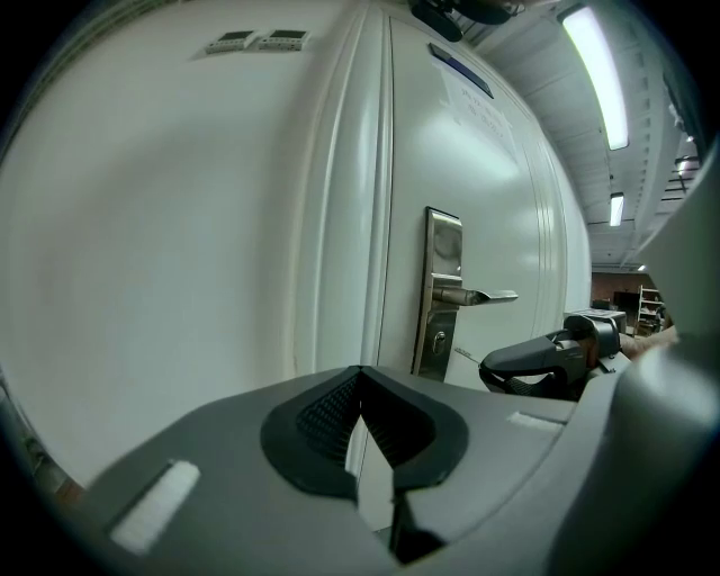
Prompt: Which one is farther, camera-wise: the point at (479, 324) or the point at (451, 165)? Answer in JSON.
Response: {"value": "point at (479, 324)"}

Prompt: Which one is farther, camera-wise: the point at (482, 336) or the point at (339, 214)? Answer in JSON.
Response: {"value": "point at (482, 336)"}

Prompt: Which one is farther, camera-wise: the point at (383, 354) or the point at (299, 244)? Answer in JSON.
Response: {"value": "point at (383, 354)"}

